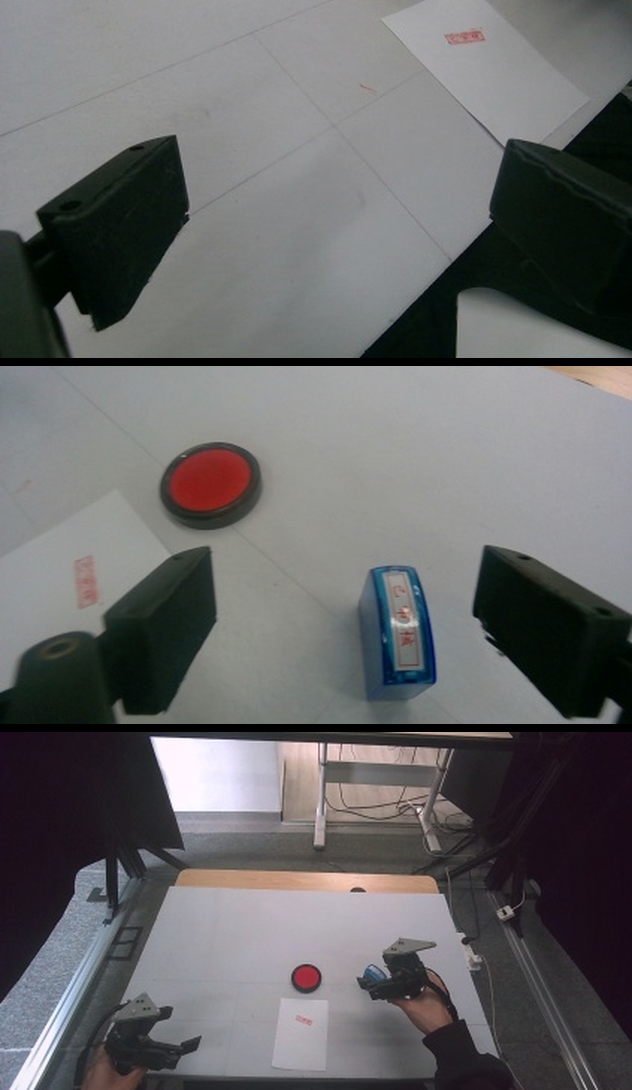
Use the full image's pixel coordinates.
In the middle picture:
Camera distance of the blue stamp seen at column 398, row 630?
Roughly 12.0 cm.
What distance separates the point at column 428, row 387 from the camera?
Roughly 28.0 cm.
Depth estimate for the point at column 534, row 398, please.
Roughly 26.8 cm.
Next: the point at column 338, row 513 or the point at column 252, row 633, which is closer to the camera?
The point at column 252, row 633.
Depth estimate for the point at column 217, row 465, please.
Roughly 22.7 cm.
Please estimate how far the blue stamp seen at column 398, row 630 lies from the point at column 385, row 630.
Roughly 0.5 cm.
